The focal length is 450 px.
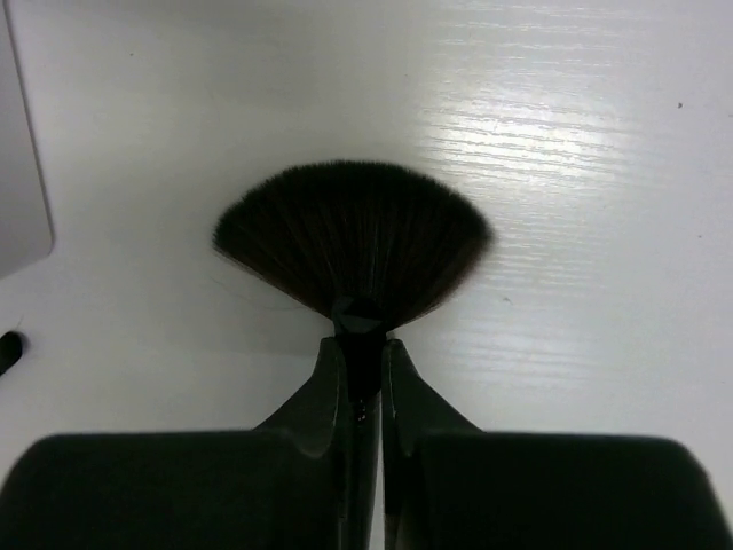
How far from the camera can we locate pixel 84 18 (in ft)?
0.390

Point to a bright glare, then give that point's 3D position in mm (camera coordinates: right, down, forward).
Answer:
(550, 138), at (51, -41, 130)

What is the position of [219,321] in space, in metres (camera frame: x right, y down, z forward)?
(-0.052, 0.014, 0.149)

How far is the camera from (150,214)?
0.137m

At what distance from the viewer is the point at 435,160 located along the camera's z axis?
13.2cm

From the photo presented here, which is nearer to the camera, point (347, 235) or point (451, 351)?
point (347, 235)

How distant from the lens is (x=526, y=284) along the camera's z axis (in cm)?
14.5

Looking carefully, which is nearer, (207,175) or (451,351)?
(207,175)

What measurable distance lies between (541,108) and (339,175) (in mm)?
60

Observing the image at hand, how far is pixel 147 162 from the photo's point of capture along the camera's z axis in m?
0.132

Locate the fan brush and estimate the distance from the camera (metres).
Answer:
(353,241), 0.128 metres

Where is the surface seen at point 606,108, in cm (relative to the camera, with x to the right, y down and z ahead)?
(6.6, -4.9, 12.7)

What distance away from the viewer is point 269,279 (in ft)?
0.447

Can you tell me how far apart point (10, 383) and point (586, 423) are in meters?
0.207

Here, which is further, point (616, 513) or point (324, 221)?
point (324, 221)

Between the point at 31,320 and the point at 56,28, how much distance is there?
3.58 inches

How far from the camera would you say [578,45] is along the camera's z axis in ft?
0.399

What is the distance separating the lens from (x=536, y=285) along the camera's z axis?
0.477 feet

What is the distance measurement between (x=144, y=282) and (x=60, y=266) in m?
0.027
